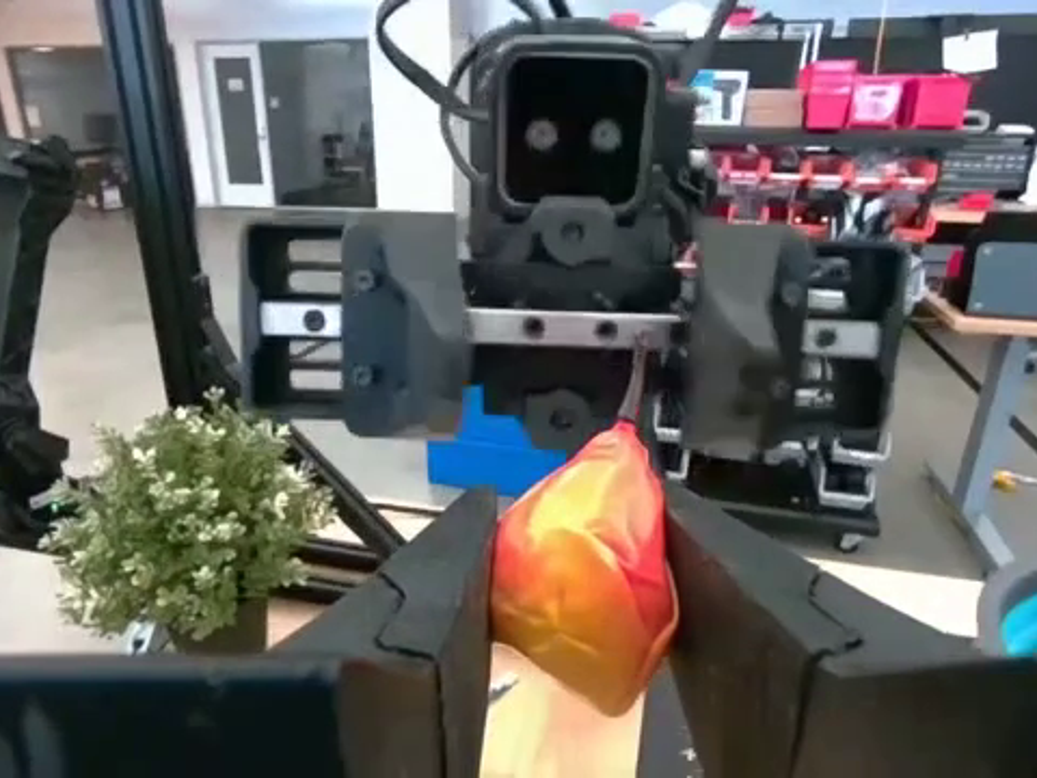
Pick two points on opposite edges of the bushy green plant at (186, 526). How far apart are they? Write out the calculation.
Actual span ~ 15.0 cm
Edges: (153, 417), (218, 628)
Span in the image = sqrt((218 - 153)**2 + (628 - 417)**2) = 221 px
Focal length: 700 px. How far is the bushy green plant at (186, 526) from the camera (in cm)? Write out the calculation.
Depth = focal length * actual span / span in the image = 700 * 15.0 / 221 = 47.5 cm
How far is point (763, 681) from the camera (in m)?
0.066
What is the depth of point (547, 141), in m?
0.202
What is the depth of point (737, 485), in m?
2.264
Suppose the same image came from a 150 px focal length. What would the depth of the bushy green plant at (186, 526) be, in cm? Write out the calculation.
Depth = focal length * actual span / span in the image = 150 * 15.0 / 221 = 10.2 cm
